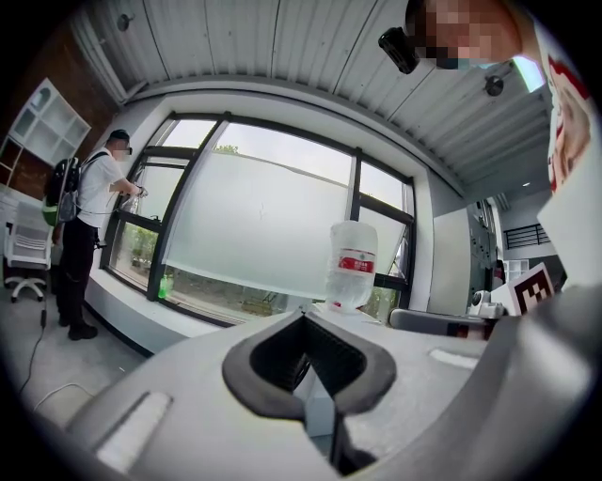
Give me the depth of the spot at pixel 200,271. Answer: approximately 1056mm
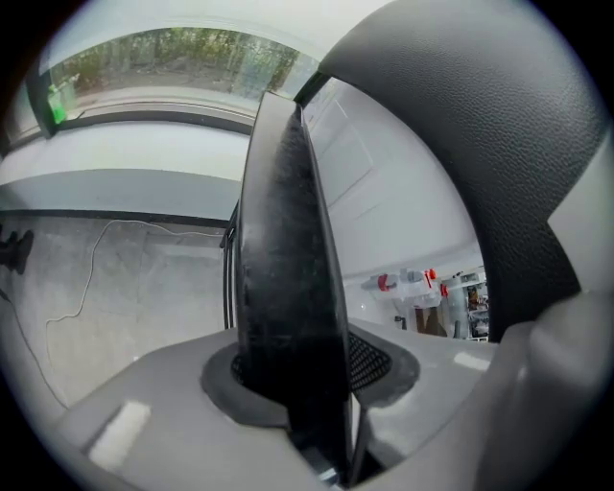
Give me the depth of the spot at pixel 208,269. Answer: approximately 632mm
